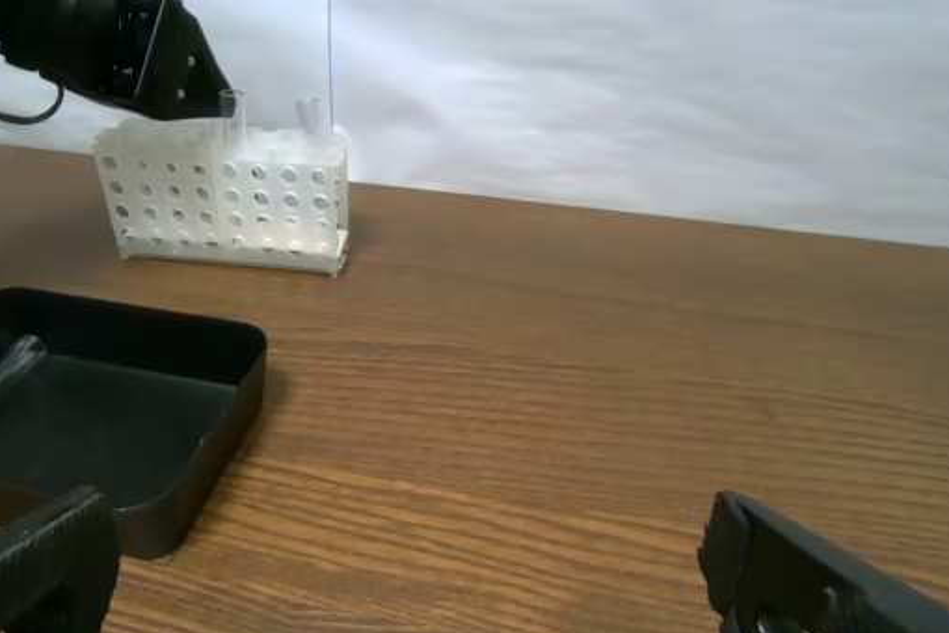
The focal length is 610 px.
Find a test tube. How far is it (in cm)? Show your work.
Pixel: (231, 95)
Edges: (231, 89), (235, 147)
Span in the image = sqrt((235 - 231)^2 + (147 - 89)^2) = 58 px
Actual span: about 3.9 cm
Distance = focal length * actual span / span in the image = 610 * 3.9 / 58 = 41.0 cm
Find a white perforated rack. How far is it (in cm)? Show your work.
Pixel: (227, 192)
Edges: (104, 187), (346, 199)
Span in the image = sqrt((346 - 104)^2 + (199 - 187)^2) = 242 px
Actual span: about 18.2 cm
Distance = focal length * actual span / span in the image = 610 * 18.2 / 242 = 45.9 cm
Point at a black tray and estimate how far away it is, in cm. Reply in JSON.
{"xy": [53, 391], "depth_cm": 34.9}
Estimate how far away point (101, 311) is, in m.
0.35
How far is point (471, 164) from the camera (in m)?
0.59
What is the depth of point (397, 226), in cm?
54.4
